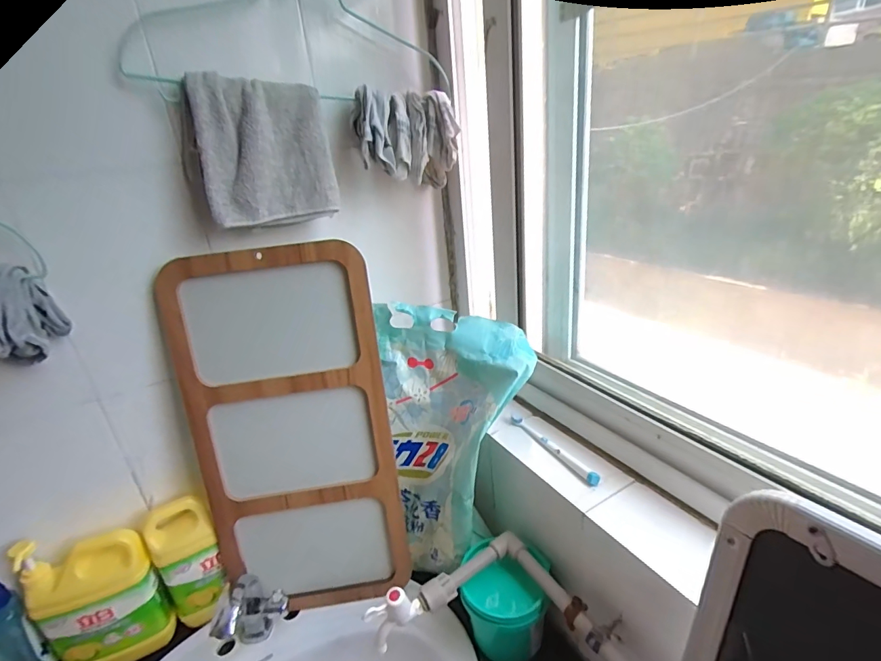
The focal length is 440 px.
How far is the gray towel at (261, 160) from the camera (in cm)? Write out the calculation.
Endpoints: (258, 79), (258, 227)
Actual size: about 19.9 cm
Size in pixels = 227 - 79 = 148 px
Distance = focal length * actual size / size in pixels = 440 * 19.9 / 148 = 59.2 cm
